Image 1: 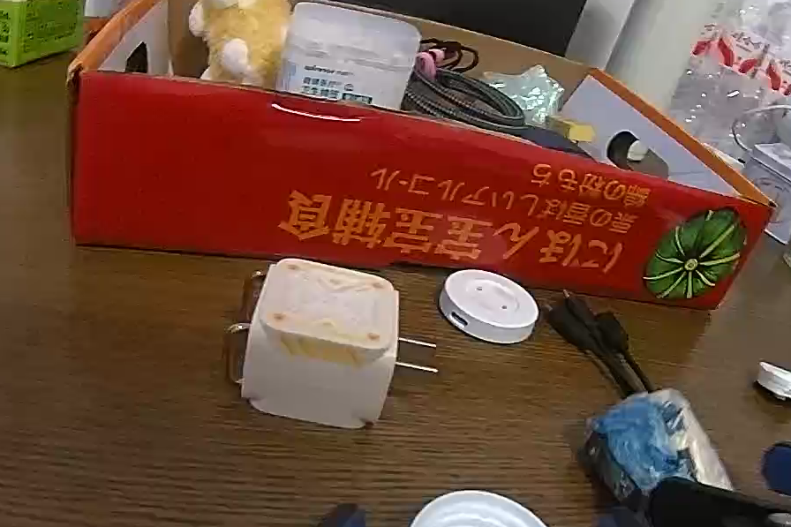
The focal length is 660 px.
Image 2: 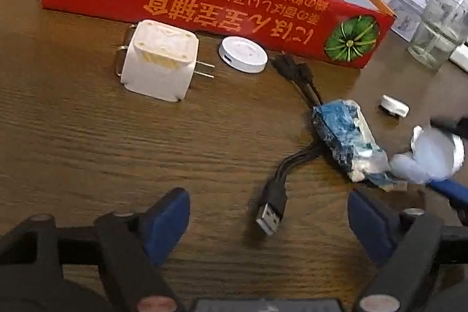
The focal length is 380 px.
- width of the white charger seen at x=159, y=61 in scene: 4.3 centimeters.
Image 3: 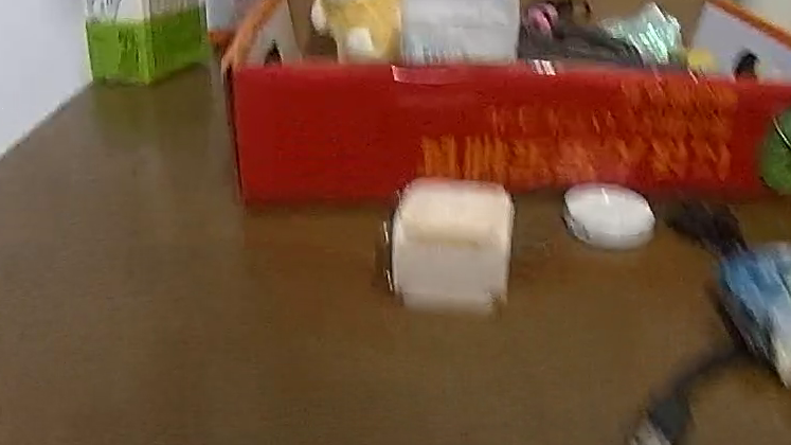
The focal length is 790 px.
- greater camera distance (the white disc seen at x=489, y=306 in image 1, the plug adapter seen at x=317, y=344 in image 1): The white disc.
